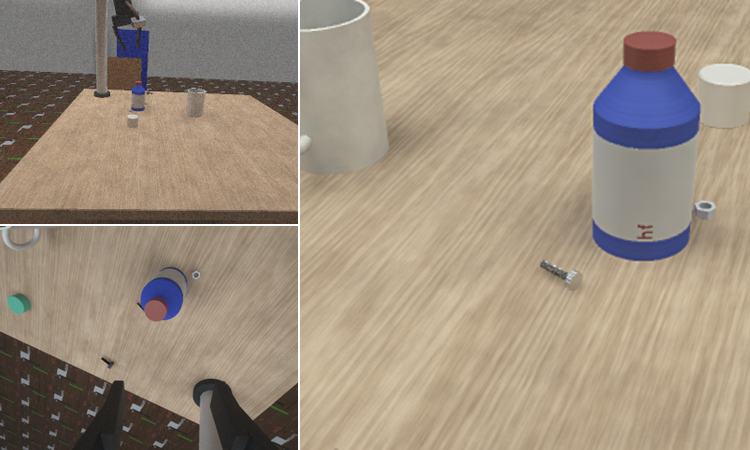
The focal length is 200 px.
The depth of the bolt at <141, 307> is 0.4 m.
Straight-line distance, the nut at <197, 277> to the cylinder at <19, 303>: 0.4 m.
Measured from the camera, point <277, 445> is 1.6 m away.
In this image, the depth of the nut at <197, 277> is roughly 0.3 m.
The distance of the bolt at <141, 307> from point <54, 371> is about 1.7 m.
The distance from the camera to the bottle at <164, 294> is 0.3 m.
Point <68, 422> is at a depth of 2.2 m.
